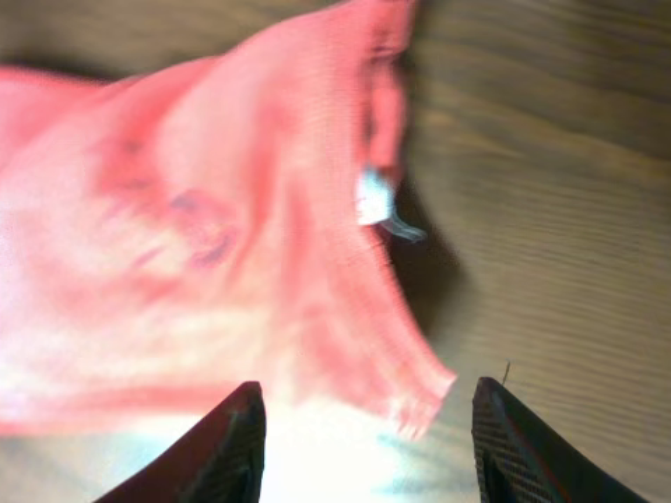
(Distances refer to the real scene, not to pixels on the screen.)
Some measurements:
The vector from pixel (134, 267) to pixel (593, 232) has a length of 238 mm.
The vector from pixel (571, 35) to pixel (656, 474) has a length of 246 mm.
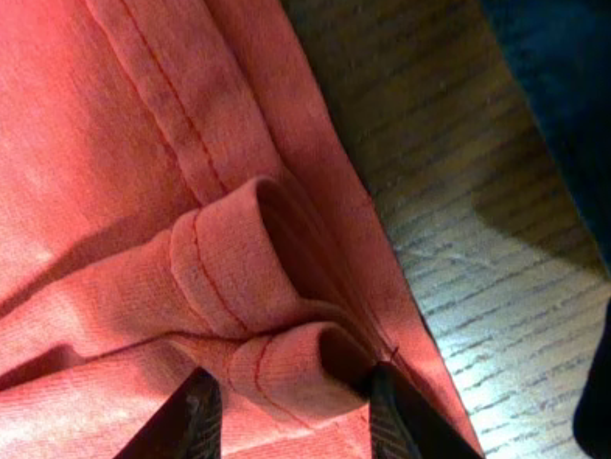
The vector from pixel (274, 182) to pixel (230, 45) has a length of 26 mm.
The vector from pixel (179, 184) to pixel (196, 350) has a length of 32 mm.
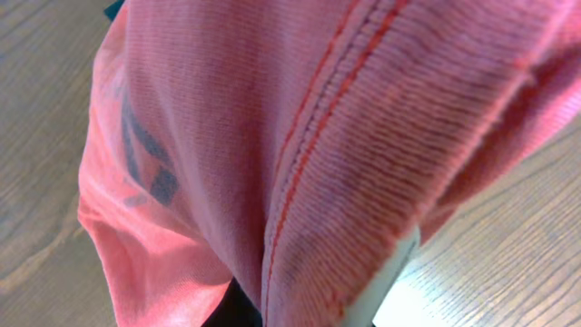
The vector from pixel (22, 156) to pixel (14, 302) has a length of 163 mm.
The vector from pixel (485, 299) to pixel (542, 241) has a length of 88 mm.
